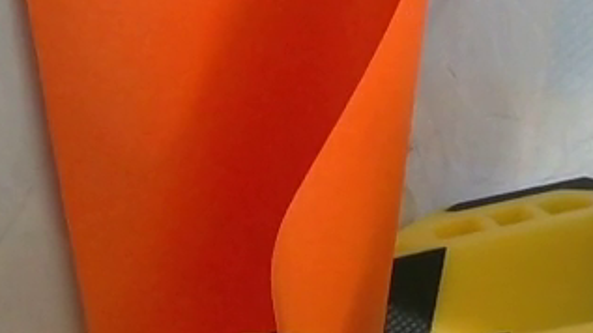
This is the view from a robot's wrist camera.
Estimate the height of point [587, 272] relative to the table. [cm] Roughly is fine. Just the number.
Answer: 4
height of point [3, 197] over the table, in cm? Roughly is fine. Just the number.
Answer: 0
